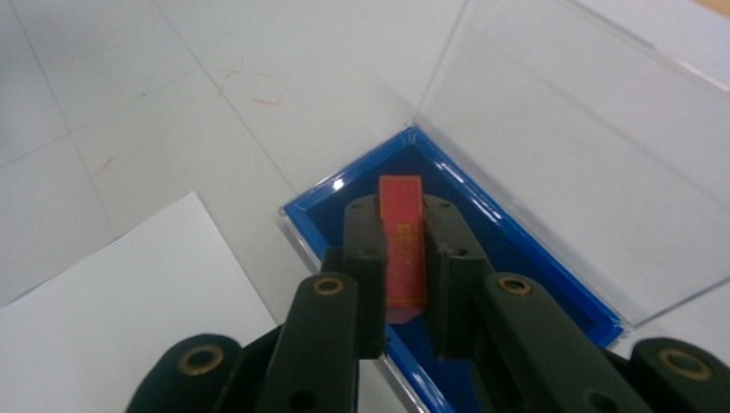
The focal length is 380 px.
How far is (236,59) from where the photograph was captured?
256 millimetres

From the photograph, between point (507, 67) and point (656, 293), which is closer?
point (656, 293)

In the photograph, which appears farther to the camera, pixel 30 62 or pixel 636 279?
pixel 30 62

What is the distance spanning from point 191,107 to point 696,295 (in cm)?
28.8

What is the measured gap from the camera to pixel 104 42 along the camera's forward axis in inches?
10.72

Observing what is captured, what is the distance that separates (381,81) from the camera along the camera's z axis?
9.42 inches

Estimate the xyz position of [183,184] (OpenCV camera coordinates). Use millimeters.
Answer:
(-102, -12, 211)

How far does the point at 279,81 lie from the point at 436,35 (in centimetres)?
11.2

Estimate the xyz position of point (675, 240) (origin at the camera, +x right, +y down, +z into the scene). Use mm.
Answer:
(151, 17, 181)

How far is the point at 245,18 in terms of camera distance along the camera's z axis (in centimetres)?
27.6

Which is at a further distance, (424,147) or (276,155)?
(276,155)

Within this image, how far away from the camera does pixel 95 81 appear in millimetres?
253

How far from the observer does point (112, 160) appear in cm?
22.2

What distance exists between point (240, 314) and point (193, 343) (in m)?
0.121

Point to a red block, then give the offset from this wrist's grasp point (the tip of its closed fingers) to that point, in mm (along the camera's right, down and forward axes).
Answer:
[405, 246], offset (1, 3, -21)

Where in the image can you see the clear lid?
[587,145]

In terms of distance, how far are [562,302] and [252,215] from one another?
0.153 m

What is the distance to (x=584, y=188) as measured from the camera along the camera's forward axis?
0.644 feet

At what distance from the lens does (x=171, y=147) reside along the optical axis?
22.4 cm
